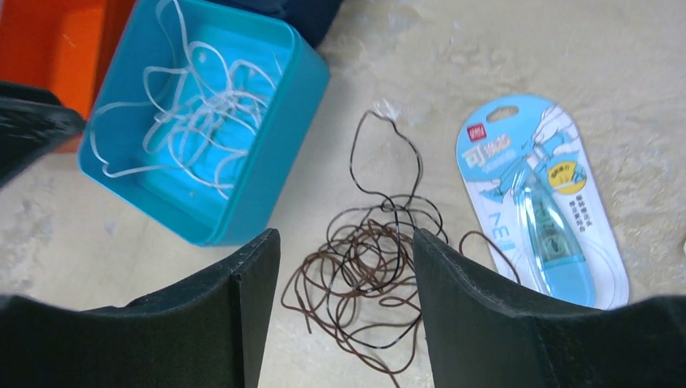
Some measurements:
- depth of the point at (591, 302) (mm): 209
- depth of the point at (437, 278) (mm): 108
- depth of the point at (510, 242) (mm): 241
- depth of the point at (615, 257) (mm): 218
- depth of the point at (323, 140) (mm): 304
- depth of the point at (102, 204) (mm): 392
